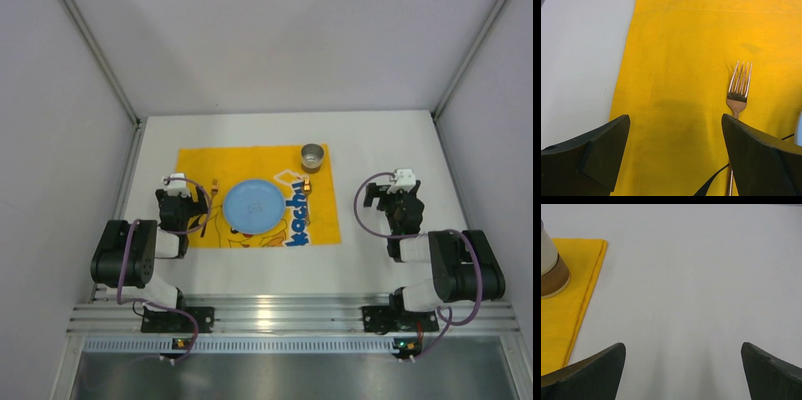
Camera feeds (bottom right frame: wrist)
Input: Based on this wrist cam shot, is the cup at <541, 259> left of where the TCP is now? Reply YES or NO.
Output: YES
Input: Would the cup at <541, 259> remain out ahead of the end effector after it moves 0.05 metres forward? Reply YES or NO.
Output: YES
